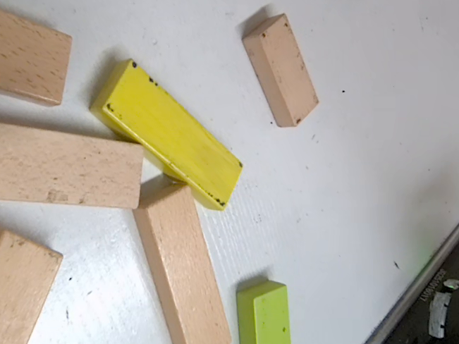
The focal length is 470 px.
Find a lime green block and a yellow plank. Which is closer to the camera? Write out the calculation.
Lime green block: at (261, 302), depth ≈ 27.2 cm
Yellow plank: at (135, 105), depth ≈ 22.2 cm
Comparison: 22.2 < 27.2
Closer: yellow plank
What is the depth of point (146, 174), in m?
0.243
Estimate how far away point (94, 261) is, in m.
0.226
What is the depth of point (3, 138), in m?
0.189
